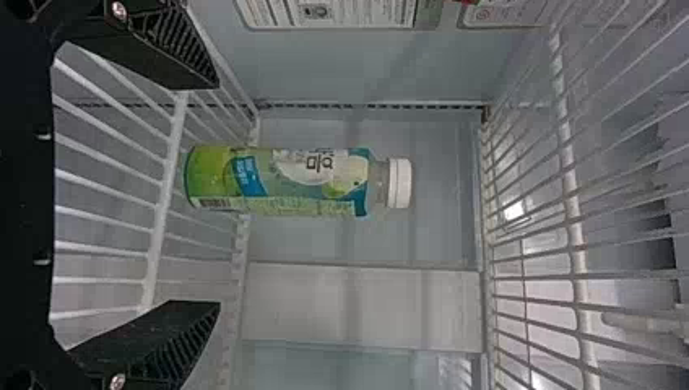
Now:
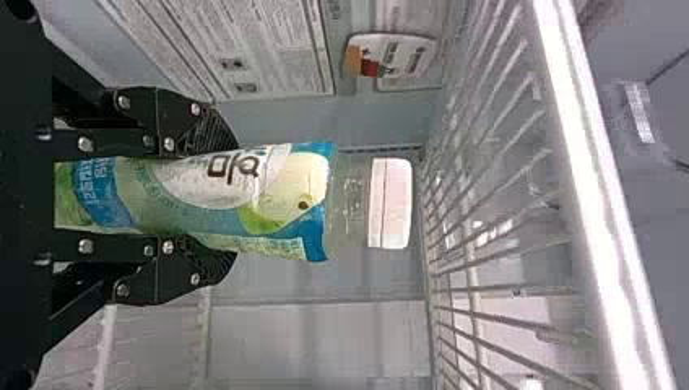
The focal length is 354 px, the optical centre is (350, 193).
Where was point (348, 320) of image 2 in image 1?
[394, 287]
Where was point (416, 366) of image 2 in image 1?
[467, 341]
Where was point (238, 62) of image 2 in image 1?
out of view
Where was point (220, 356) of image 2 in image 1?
[254, 314]
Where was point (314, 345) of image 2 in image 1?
[355, 310]
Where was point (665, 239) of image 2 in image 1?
out of view
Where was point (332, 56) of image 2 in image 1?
out of view
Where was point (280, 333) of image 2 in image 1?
[319, 295]
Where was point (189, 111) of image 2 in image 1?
out of view
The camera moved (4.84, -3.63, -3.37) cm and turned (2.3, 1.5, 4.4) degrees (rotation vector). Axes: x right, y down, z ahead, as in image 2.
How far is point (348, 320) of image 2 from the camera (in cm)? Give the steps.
In image 1: (394, 287)
Lens distortion: small
Corrected for the turn = (394, 287) rotated by (-2.3, -1.5, -4.4) degrees = (393, 299)
Disparity in x = 393 - 348 = 45 px
Pixels from centre = 393 - 350 = 43 px
Depth = (focal length * move right - pixels from centre * move ahead) / disparity = (354 * 4.84 - 43 * (-3.37)) / 45 = (1713.36 - (-144.91)) / 45 = 1858.27 / 45 = 41.3 cm
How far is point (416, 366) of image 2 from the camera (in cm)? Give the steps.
In image 1: (467, 341)
Lens distortion: small
Corrected for the turn = (467, 341) rotated by (-2.3, -1.5, -4.4) degrees = (470, 347)
Disparity in x = 470 - 416 = 54 px
Pixels from centre = 470 - 350 = 120 px
Depth = (focal length * move right - pixels from centre * move ahead) / disparity = (354 * 4.84 - 120 * (-3.37)) / 54 = (1713.36 - (-404.4)) / 54 = 2117.76 / 54 = 39.2 cm
